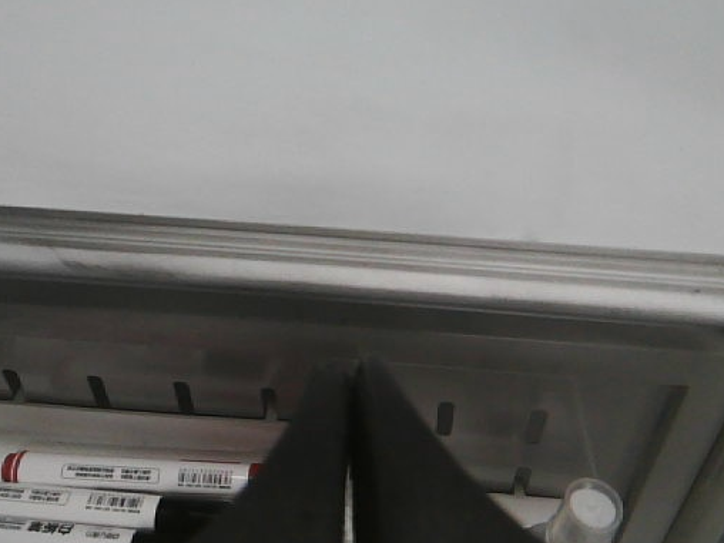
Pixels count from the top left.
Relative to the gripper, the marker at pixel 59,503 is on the left.
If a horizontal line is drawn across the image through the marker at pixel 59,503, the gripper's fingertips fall above it.
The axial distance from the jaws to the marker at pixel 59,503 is 145 millimeters.
